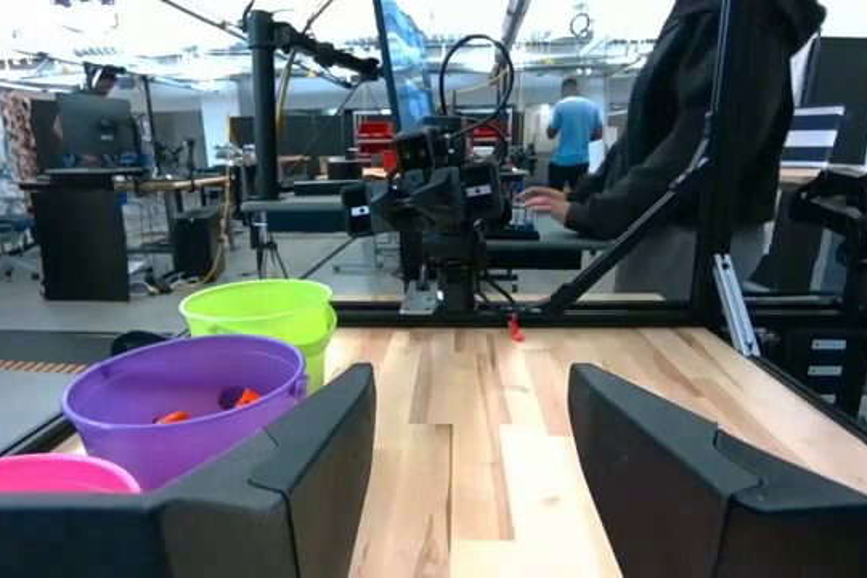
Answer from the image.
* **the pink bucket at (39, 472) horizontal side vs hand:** Left.
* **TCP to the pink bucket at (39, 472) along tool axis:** 10.7 centimeters.
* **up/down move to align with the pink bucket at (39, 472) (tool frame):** Down 11.1 centimeters.
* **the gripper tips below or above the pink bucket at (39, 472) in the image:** Above.
